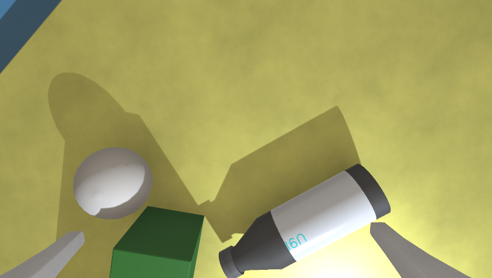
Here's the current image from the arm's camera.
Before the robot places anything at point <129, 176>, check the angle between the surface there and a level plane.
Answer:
50°
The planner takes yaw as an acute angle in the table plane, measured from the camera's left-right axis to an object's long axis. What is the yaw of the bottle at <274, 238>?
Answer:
30°
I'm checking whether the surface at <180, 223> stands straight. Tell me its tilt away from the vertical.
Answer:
0°
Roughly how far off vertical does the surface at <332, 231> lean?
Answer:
80°
